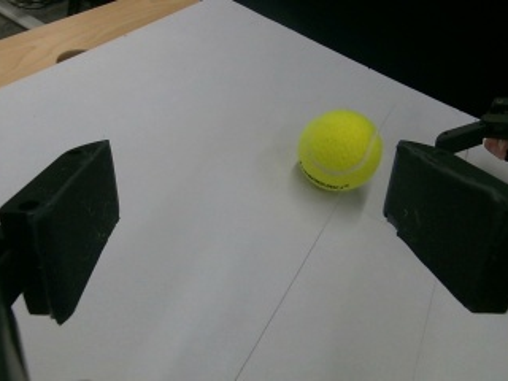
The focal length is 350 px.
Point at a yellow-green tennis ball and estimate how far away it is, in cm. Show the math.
Pixel: (340, 140)
Endpoints: (299, 150), (381, 150)
Span in pixels = 381 − 299 = 82 px
True span ≈ 6.3 cm
Depth = focal length × true span ÷ span in pixels = 350 × 6.3 ÷ 82 = 26.9 cm
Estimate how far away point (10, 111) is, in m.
0.29
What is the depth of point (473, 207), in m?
0.07
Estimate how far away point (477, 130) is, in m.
0.30
